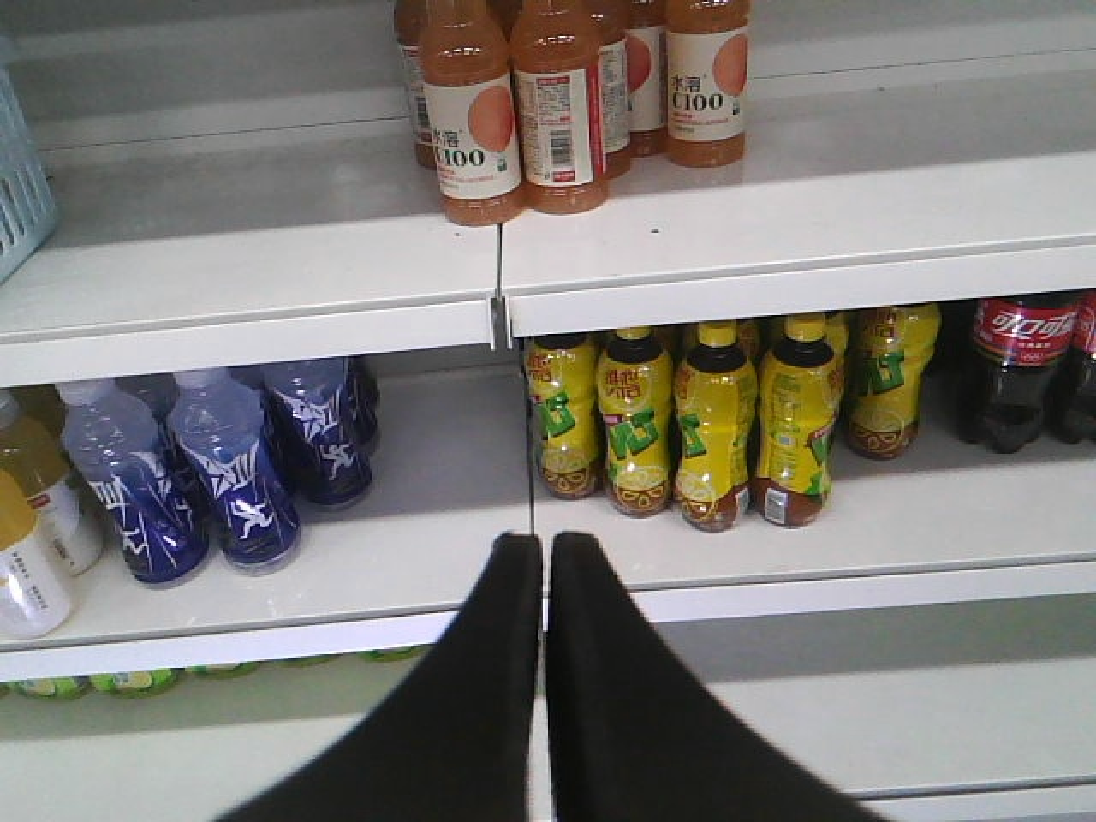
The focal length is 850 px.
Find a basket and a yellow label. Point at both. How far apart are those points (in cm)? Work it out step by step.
Basket: pixel (28, 209), depth: about 65.7 cm
Yellow label: pixel (800, 398), depth: about 67.8 cm
Difference across the image: about 61.9 cm
Depth difference = 67.8 - 65.7 = 2.1 cm
Straight-line distance = sqrt(difference across the image^2 + depth difference^2) = sqrt(61.9^2 + 2.1^2) = 61.9 cm
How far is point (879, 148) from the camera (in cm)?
69.4
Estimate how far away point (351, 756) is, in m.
0.07
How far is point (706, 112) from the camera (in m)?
0.67
